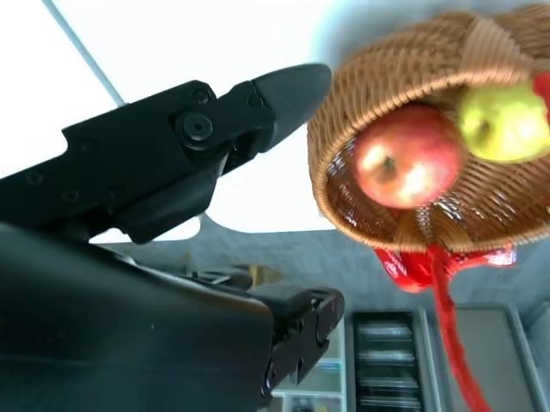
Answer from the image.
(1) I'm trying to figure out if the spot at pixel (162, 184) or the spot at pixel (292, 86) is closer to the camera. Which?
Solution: the spot at pixel (162, 184)
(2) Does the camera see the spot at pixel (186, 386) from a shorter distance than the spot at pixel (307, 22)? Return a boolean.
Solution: true
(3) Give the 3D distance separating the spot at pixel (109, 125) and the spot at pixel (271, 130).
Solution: approx. 0.040 m
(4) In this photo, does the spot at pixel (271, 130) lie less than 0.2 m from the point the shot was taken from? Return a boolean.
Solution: true
